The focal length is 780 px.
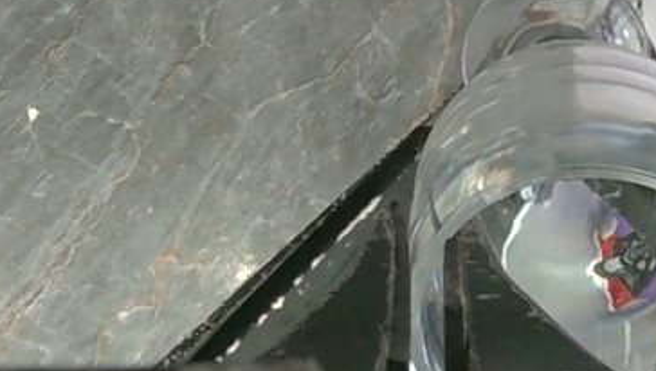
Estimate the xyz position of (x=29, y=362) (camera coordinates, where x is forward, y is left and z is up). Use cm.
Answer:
(31.6, 10.9, -6.5)

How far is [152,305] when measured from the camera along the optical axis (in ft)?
1.166

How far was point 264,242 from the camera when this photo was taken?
401mm

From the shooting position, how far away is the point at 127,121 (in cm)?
33.2

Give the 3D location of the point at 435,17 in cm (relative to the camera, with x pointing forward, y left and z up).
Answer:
(49.0, -6.9, 10.8)

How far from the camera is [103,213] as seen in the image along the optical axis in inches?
12.99

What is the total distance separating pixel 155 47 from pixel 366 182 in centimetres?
16.4

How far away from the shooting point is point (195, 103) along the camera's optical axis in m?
0.356

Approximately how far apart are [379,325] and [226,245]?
11.72 inches

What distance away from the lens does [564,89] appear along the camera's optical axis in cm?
15.4

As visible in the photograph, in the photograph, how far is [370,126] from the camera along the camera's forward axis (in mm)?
454

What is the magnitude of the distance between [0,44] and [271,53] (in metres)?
0.131

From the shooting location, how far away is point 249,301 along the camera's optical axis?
40.1 centimetres

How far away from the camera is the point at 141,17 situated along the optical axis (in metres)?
0.330

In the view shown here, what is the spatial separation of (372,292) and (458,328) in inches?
0.57

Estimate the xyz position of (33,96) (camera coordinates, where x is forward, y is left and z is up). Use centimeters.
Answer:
(30.1, 10.6, 3.3)
